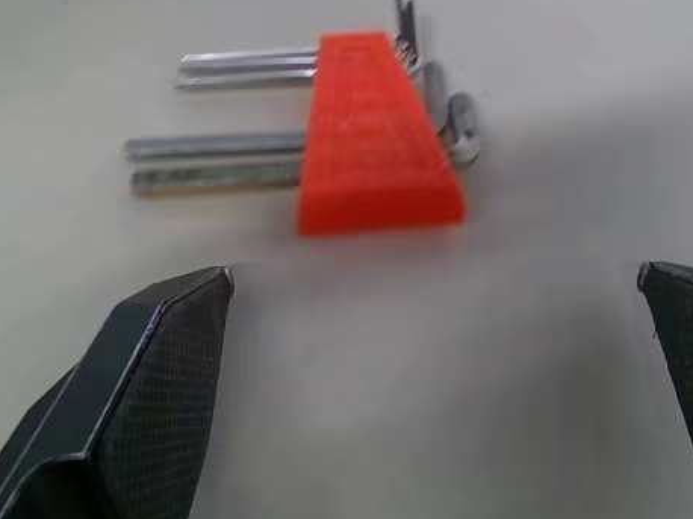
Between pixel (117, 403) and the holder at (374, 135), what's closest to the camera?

pixel (117, 403)

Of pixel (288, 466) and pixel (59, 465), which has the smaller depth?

pixel (59, 465)

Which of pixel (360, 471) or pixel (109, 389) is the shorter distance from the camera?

pixel (109, 389)

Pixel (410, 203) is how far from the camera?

4.0 in

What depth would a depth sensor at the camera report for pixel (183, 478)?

2.9 in

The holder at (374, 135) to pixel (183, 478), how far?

2.5 in

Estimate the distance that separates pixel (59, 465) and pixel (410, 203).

2.6 in

